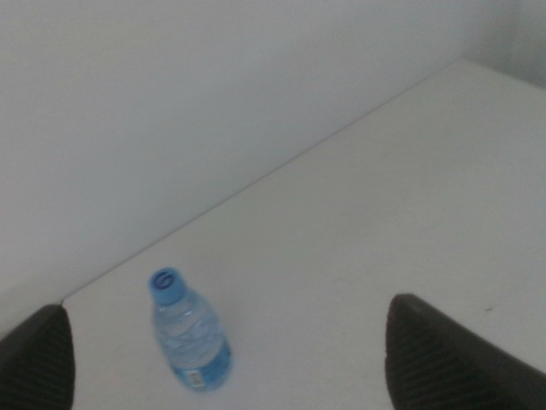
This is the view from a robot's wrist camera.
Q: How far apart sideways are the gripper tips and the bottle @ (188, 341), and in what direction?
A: Estimate: 27 mm left.
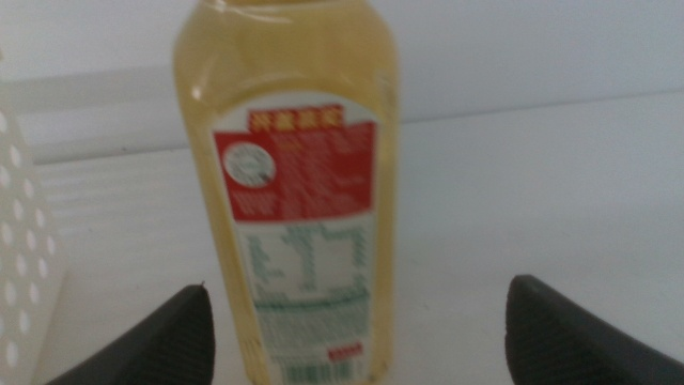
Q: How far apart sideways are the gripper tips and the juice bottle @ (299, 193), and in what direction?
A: Estimate: 15 mm left.
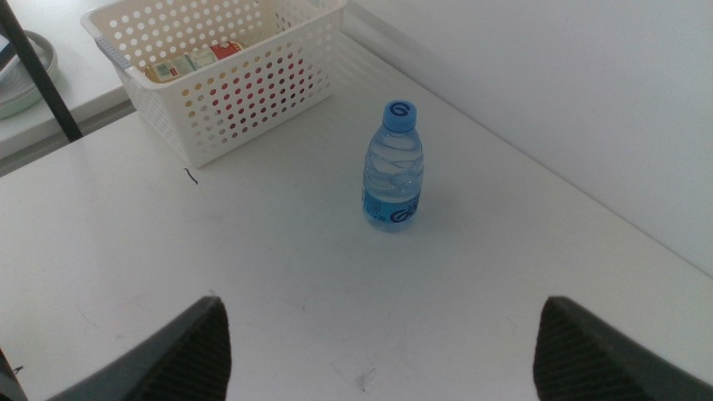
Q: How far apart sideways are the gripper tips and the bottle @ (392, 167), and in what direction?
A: Estimate: 28 mm right.
